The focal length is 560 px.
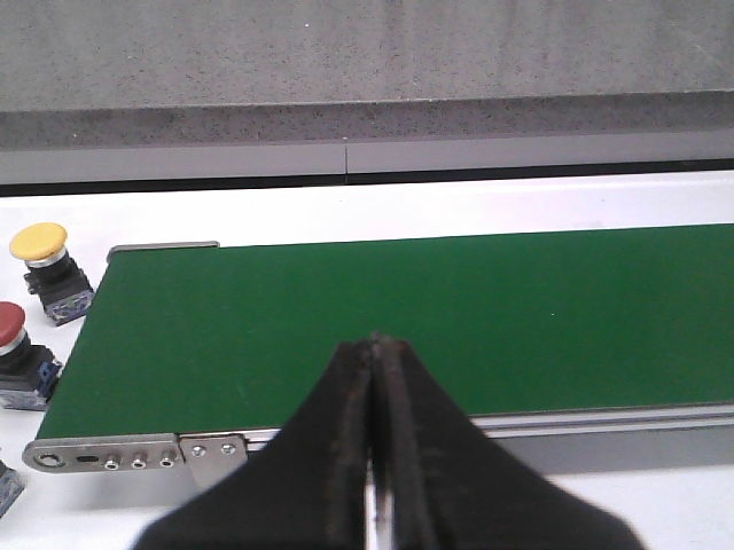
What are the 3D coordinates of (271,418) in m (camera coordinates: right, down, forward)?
(-0.053, 0.092, 0.307)

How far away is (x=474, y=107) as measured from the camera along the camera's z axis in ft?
1.732

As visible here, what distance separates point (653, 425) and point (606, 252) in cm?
12.8

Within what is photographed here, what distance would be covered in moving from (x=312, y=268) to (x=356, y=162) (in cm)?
21.1

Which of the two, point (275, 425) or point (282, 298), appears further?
point (282, 298)

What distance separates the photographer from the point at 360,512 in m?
0.067

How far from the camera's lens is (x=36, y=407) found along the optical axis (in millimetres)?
387

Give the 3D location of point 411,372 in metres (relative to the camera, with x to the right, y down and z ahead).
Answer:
(0.007, 0.021, 0.096)

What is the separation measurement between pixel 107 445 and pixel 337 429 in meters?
0.266

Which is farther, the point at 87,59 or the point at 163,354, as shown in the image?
the point at 87,59

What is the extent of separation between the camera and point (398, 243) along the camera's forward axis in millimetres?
412

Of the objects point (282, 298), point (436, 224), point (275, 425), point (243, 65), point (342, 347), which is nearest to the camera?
point (342, 347)

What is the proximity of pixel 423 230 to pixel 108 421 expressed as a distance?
12.40 inches

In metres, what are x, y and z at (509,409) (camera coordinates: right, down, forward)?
(0.078, 0.088, 0.310)

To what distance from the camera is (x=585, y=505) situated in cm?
6.2

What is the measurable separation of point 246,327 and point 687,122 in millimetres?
470

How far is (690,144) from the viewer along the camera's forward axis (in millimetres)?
581

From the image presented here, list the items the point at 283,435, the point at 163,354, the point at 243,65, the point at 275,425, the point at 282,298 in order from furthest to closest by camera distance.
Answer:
the point at 243,65 > the point at 282,298 > the point at 163,354 > the point at 275,425 > the point at 283,435

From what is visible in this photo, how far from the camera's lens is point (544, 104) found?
0.530m

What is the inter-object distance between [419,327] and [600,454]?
0.470ft

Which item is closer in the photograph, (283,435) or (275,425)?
(283,435)

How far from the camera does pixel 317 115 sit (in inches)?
20.69

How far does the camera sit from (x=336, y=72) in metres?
0.562
